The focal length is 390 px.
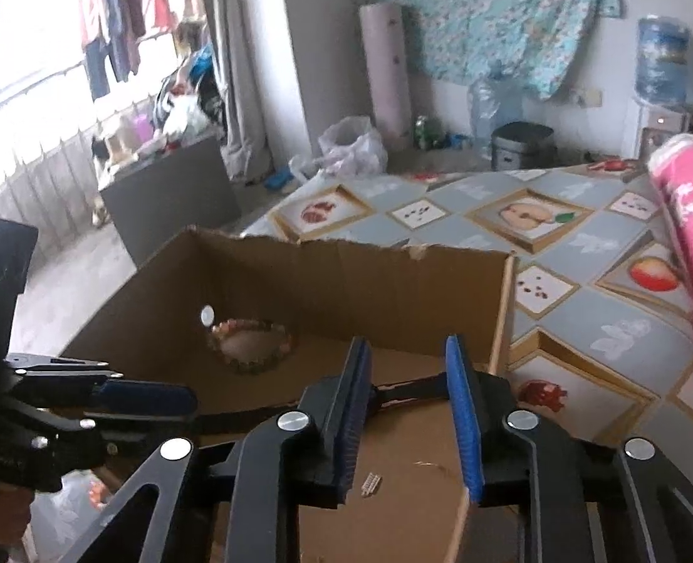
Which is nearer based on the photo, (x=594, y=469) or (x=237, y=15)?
(x=594, y=469)

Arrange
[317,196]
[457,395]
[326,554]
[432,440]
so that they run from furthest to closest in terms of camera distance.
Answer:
[317,196]
[432,440]
[326,554]
[457,395]

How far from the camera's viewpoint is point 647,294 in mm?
271

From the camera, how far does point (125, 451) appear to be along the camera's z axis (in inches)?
5.06

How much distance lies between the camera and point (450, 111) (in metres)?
1.78

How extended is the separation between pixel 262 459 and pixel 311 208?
20.35 inches

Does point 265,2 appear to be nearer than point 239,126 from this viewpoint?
Yes

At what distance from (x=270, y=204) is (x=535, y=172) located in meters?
1.29

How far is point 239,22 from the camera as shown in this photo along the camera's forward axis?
1.41 metres

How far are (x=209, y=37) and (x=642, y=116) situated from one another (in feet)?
6.32

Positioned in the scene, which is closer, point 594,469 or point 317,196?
point 594,469

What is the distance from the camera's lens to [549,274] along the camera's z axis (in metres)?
0.35

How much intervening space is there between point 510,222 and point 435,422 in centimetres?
28.5

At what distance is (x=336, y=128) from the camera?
1694 mm

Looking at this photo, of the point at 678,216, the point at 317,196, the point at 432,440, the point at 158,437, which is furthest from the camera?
the point at 317,196

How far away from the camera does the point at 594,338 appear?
0.27 metres

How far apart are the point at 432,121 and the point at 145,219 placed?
1.44m

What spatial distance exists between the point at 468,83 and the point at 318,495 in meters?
1.96

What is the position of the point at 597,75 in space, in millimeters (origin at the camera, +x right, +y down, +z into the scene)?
(1096, -927, 1275)

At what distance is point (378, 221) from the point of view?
49.8 centimetres

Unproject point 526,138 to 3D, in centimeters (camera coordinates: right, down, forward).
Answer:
(70.2, -56.9, 133.2)

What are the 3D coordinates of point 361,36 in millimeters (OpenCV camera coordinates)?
(32, -1175, 1591)

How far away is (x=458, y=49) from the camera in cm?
155.0
